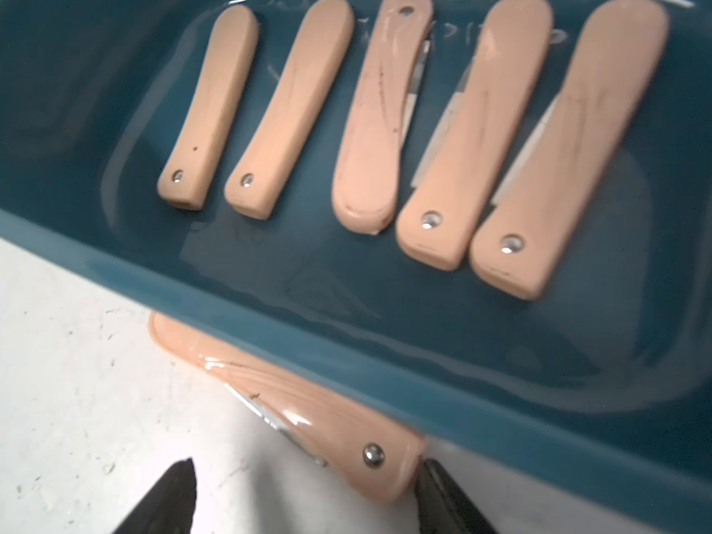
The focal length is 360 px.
### Which of the surface at [153, 1] and the surface at [119, 362] is the camera farther from?
the surface at [153, 1]

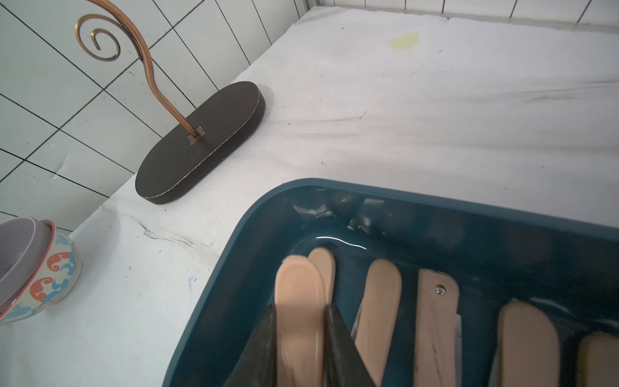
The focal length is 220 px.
### Which of the surface at [190, 256] and the surface at [494, 357] is the camera farther from?
the surface at [190, 256]

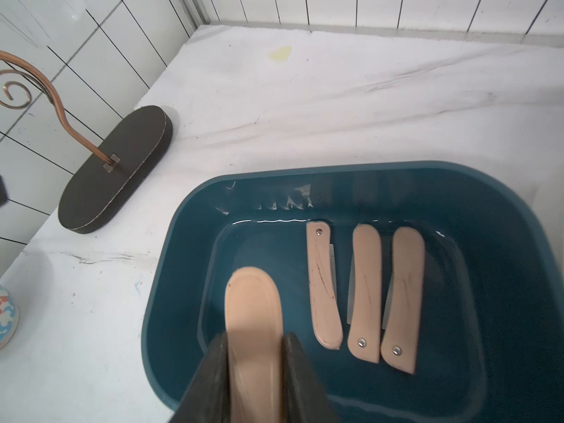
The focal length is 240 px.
### Which of the surface at [500, 28] and the surface at [431, 278] is the camera farther from?
the surface at [500, 28]

